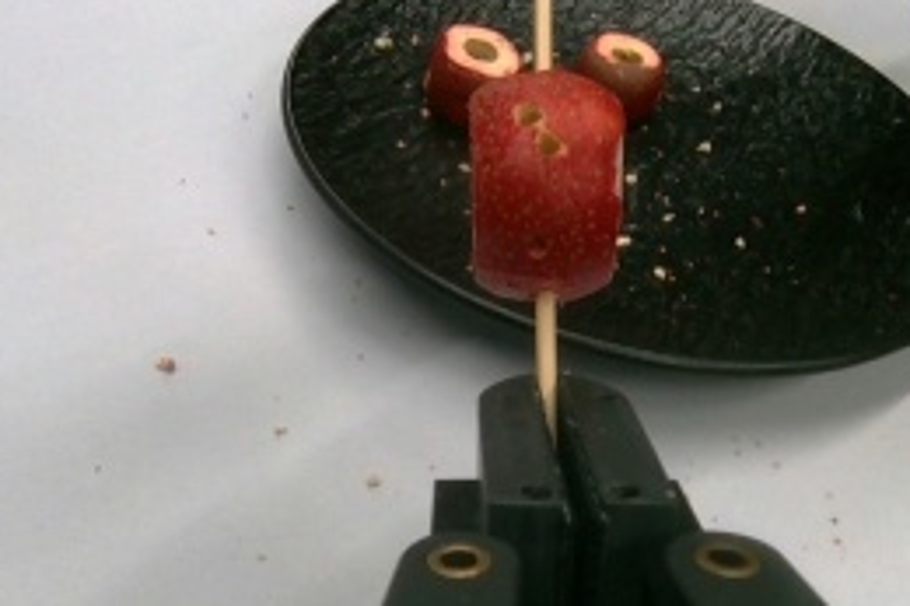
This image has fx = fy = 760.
grip width for the red fruit chunk seen at (544, 113): 1.7cm
the round black plate z-depth: 21.2cm
nearer of the cored red fruit seen at (621, 61) and the red fruit chunk seen at (544, 113): the red fruit chunk
measured distance the red fruit chunk seen at (544, 113) to the round black plate seen at (803, 257): 15.4cm
